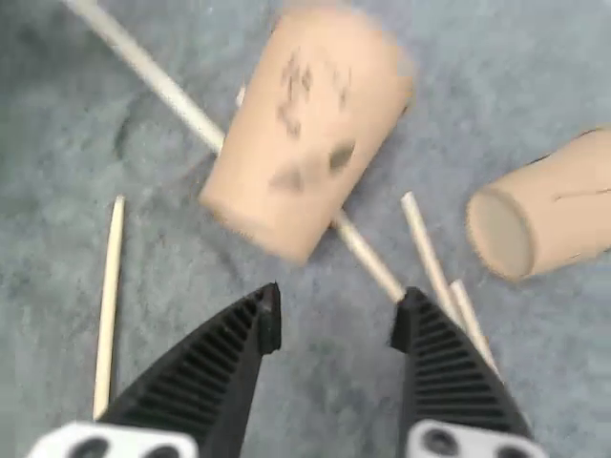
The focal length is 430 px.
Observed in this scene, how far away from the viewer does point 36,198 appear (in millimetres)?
208

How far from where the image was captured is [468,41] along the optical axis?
0.313 meters

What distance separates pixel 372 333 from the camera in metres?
0.234

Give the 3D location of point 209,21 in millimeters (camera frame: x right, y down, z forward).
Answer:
(-55, -122, 261)

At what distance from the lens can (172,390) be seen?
8.8 cm

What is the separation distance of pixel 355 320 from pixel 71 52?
0.686 feet

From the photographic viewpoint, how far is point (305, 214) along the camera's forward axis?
0.187 meters

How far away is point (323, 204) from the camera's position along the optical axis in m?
0.190

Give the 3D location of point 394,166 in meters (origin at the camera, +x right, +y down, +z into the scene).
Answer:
(0.057, -0.036, 0.267)

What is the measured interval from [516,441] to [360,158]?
0.444 feet

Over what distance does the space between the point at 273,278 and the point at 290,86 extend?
0.327ft

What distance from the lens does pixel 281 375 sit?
21.6 cm

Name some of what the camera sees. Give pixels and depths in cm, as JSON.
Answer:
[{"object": "chopstick", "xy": [368, 263], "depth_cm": 24.4}, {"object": "paper cup", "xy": [305, 142], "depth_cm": 17.7}]

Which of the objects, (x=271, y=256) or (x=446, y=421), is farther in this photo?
(x=271, y=256)

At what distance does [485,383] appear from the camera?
0.299ft

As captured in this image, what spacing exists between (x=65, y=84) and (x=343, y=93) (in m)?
0.150

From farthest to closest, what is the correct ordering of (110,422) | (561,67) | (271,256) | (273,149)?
(561,67) > (271,256) > (273,149) > (110,422)

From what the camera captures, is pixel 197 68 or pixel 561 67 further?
pixel 561 67
